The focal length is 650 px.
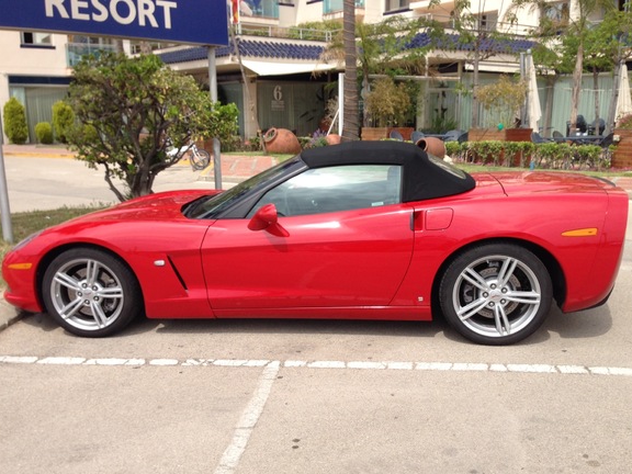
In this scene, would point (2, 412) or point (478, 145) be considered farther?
point (478, 145)

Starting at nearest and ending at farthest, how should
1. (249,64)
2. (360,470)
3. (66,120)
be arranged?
1. (360,470)
2. (249,64)
3. (66,120)

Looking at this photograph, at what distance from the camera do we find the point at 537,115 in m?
17.7

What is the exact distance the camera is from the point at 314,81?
27781 mm

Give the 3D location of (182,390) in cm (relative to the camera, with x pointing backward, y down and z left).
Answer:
(-389, 92, 80)

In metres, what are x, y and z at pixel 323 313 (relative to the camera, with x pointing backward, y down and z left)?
(-4.55, 0.54, -0.05)

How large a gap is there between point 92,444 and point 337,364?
159cm

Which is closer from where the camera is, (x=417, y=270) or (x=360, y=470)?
(x=360, y=470)

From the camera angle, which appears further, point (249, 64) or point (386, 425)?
point (249, 64)

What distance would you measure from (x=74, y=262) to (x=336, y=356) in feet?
6.55

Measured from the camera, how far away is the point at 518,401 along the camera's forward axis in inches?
144

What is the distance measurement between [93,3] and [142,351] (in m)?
4.43

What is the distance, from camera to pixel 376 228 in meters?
4.39

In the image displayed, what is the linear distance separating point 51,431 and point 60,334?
1580 mm

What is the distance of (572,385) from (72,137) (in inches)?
253

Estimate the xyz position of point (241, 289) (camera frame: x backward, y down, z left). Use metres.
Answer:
(-4.53, 0.36, 0.52)

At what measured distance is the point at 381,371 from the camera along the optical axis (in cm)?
409

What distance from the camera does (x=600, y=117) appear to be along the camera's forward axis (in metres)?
23.6

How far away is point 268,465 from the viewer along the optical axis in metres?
3.08

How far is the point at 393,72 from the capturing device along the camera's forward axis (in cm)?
2267

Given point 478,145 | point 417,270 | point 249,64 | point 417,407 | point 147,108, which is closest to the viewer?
point 417,407

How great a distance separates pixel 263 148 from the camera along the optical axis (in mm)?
21039

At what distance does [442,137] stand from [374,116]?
3297 millimetres
